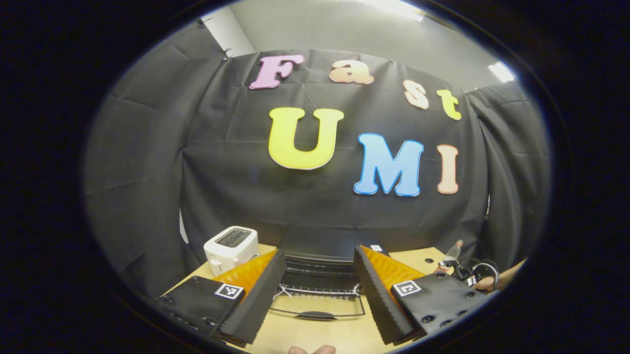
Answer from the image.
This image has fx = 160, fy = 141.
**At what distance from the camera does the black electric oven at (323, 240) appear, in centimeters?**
Roughly 49.8 cm.

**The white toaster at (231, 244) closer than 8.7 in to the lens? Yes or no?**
No

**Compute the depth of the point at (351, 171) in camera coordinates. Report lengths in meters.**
I'd say 0.679 m.

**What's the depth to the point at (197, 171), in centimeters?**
It's roughly 66.7 cm from the lens.

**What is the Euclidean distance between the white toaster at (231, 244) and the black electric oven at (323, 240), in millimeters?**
Straight line: 313 mm.

